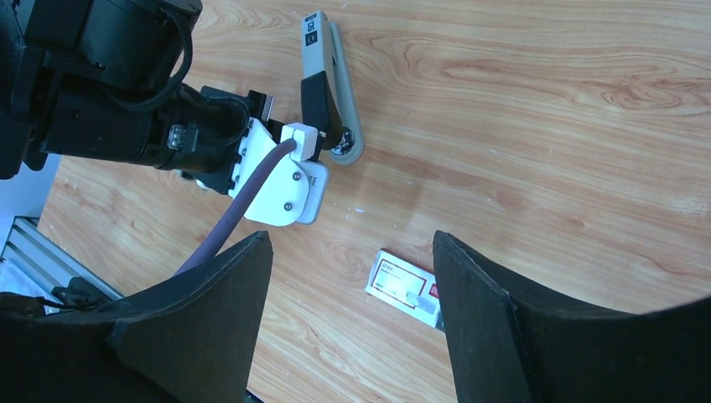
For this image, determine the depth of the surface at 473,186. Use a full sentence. The depth of the surface at 473,186 is 29.9 centimetres.
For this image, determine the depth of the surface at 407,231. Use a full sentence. The depth of the surface at 407,231 is 31.8 centimetres.
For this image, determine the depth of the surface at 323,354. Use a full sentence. The depth of the surface at 323,354 is 33.5 centimetres.
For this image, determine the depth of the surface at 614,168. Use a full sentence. The depth of the surface at 614,168 is 25.9 centimetres.
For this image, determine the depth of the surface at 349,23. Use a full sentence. The depth of the surface at 349,23 is 37.4 centimetres.
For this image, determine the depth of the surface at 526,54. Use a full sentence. The depth of the surface at 526,54 is 29.6 centimetres.
